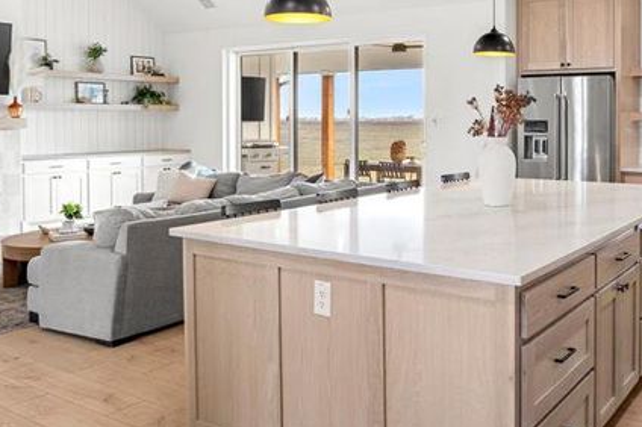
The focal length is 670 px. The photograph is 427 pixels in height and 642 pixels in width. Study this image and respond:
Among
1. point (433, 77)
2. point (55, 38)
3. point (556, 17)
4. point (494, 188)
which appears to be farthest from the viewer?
point (55, 38)

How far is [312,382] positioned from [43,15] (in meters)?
7.78

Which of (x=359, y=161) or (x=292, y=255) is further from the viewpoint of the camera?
(x=359, y=161)

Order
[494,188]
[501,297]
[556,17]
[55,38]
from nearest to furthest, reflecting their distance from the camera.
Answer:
[501,297] → [494,188] → [556,17] → [55,38]

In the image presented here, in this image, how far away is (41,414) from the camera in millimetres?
3491

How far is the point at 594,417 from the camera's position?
2524mm

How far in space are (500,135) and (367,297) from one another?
1324 millimetres

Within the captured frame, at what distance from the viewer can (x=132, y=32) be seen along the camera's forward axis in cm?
979

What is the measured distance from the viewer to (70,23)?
912cm

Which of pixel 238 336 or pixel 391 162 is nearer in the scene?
pixel 238 336

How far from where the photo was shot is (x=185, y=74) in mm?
9968

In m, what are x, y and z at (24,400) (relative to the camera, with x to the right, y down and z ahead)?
(-1.34, 0.86, 3.67)

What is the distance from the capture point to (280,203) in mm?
4355

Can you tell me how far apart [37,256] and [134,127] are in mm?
5077

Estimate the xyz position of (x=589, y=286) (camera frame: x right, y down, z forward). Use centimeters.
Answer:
(101, 28, 242)

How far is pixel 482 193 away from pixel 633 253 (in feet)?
2.96

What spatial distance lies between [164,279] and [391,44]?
4242mm

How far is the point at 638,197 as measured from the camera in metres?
3.45

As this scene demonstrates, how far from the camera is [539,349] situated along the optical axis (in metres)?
2.09

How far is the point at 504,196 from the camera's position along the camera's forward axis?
10.7 ft

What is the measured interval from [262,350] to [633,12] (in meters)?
4.89

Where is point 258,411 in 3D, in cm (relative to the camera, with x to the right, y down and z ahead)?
(-21, 73, 273)

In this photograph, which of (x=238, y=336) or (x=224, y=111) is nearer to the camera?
(x=238, y=336)
